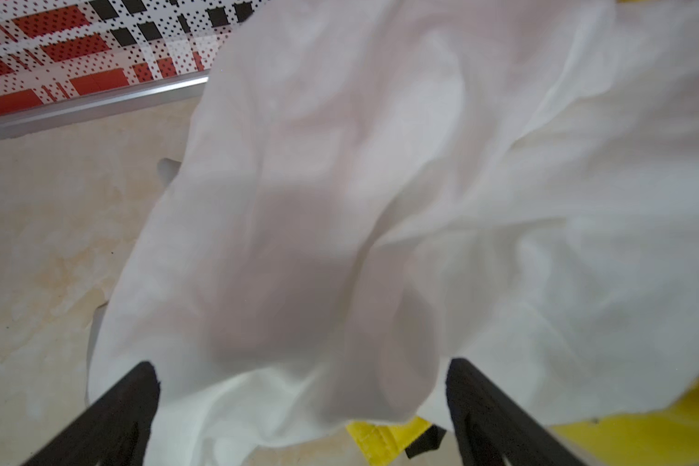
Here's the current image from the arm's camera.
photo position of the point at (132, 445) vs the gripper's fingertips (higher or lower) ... Lower.
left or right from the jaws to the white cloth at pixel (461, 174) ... Right.
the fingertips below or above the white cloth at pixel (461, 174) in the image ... Below.
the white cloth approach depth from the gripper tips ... 4.5 cm.
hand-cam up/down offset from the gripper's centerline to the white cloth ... 4.5 cm up.
